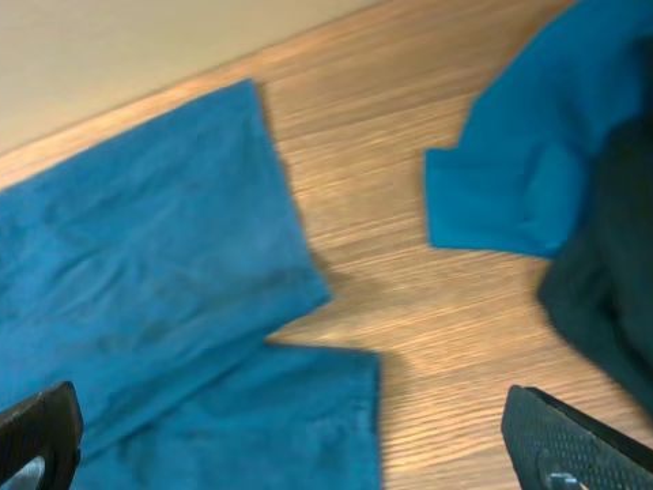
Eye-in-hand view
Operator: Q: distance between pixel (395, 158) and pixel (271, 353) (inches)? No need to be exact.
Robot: 7
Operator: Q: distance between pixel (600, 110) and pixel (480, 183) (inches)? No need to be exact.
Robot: 4
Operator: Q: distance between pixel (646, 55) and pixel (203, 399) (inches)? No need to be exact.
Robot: 15
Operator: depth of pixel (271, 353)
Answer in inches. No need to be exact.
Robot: 12
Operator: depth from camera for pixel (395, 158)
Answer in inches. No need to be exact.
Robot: 14
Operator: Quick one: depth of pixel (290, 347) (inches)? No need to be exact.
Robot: 12
